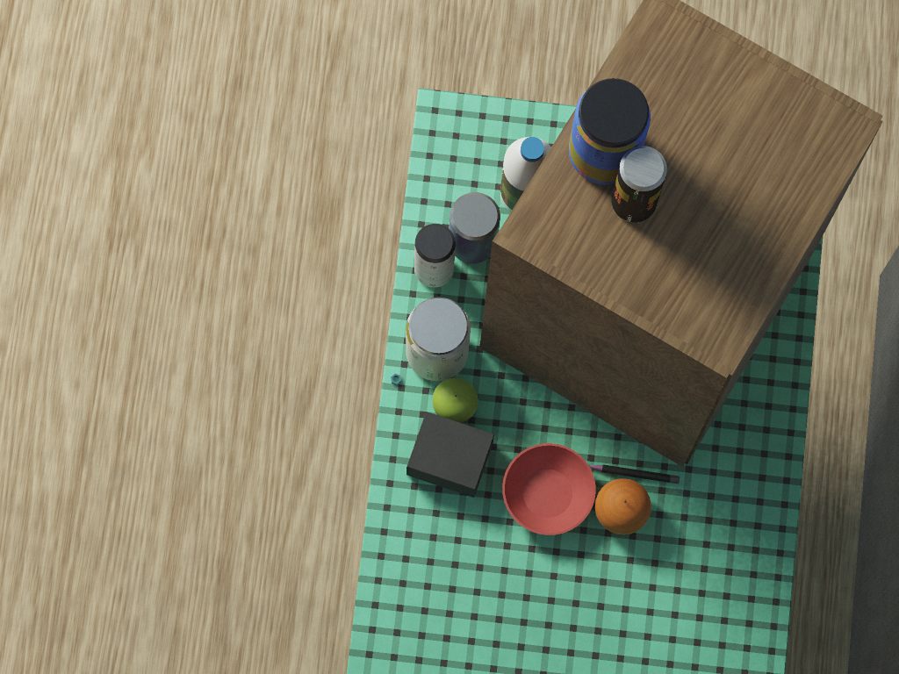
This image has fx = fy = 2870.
- Give me the range from the camera to pixel (75, 247).
- ~4.57 meters
- How far away from the viewer does the pen at (636, 473) sit?
- ~3.78 meters
- What's farther from the viewpoint: pixel (553, 416) or the jar at (607, 128)?
- Pixel (553, 416)
- Pixel (544, 135) — depth?
- ~3.90 meters
- Camera distance of the can at (474, 226)?
- ~3.74 meters
